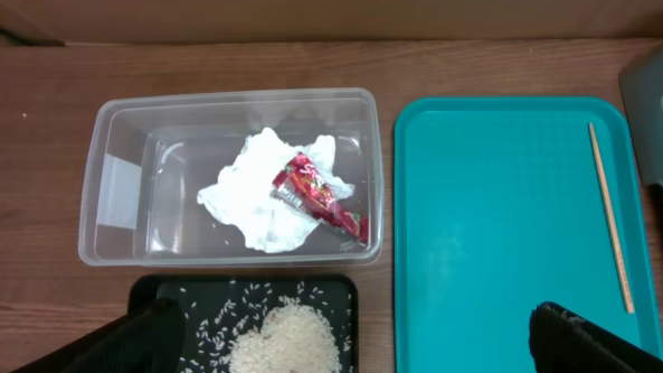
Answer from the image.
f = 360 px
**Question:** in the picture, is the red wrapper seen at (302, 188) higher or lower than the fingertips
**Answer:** higher

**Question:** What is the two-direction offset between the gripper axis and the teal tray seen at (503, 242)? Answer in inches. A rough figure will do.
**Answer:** right: 7 inches, down: 8 inches

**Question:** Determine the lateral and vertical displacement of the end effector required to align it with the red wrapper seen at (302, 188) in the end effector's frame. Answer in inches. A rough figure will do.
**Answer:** left: 3 inches, down: 5 inches

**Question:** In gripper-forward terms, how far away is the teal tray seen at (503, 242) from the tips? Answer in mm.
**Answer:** 310 millimeters

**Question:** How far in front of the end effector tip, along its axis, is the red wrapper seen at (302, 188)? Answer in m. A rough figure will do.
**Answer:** 0.31 meters

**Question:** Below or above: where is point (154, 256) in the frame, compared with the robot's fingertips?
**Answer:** above

